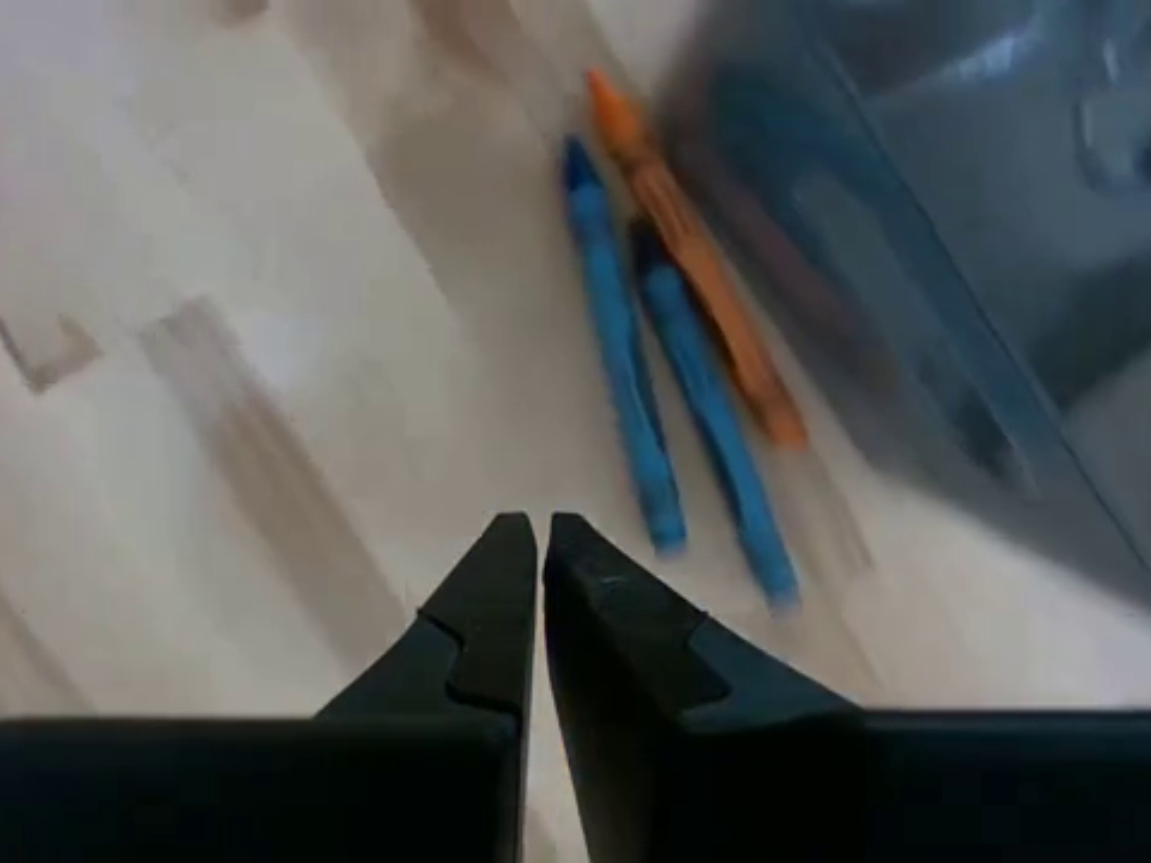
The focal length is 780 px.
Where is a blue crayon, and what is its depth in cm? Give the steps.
Location: (612, 303)
Edges: (572, 137), (668, 550)
Size in the image = sqrt((668 - 572)^2 + (550 - 137)^2) = 424 px
True size: about 9.4 cm
Distance from the camera = focal length * true size / size in the image = 780 * 9.4 / 424 = 17.3 cm
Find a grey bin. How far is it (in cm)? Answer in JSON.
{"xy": [996, 262], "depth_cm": 17.6}
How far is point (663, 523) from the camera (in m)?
0.176
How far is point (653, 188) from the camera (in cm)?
16.8
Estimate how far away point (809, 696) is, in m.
0.061
